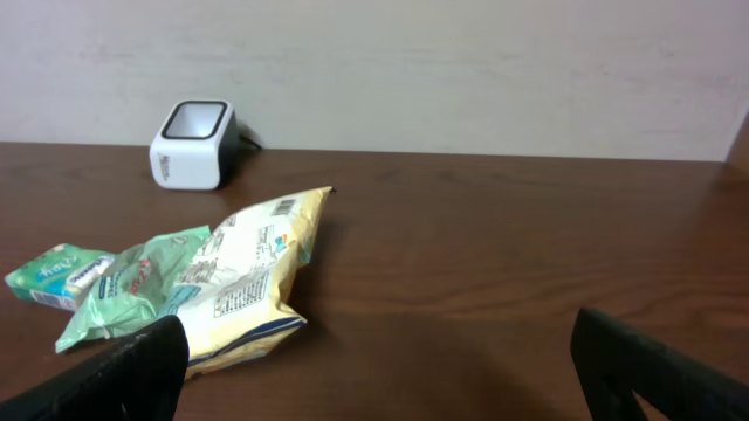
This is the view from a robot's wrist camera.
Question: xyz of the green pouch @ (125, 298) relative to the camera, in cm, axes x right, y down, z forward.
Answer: [-18.0, 6.6, 27.7]

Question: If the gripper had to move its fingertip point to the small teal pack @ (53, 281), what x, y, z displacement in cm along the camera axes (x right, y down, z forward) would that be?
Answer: [-25.9, 2.4, 21.2]

